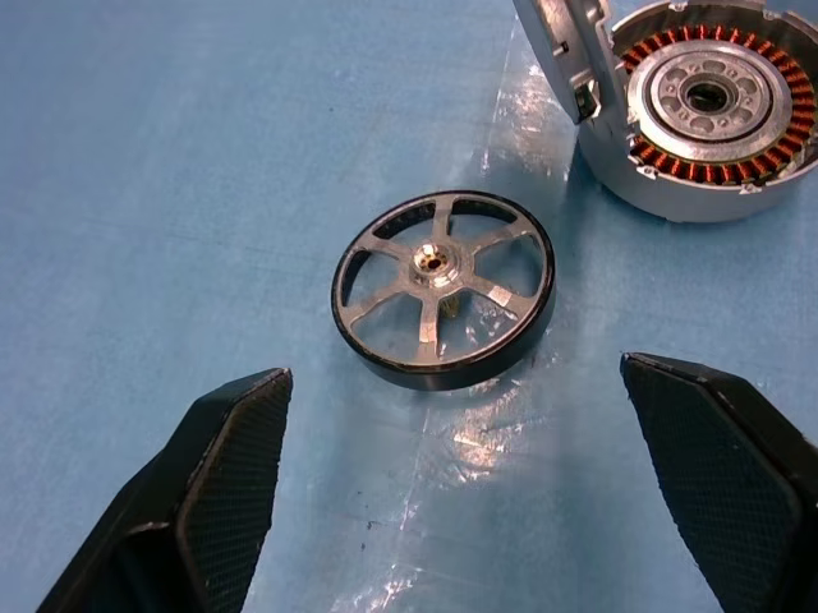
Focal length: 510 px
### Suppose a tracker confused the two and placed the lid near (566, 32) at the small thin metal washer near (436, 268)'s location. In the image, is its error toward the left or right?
left

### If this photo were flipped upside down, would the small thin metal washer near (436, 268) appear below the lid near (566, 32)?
no

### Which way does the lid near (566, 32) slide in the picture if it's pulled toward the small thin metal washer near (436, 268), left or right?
left

